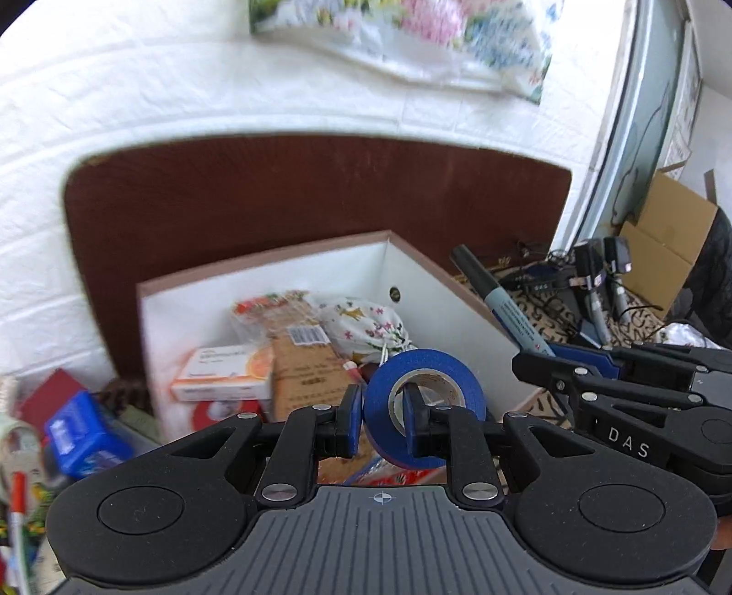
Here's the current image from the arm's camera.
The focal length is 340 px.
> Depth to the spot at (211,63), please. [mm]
Roughly 217 mm
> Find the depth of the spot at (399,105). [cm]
Roughly 36.0 cm
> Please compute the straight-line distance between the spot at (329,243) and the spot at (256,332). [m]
Roughly 0.130 m
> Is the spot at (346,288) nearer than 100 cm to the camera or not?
Yes
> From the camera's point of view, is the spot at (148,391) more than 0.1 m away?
Yes
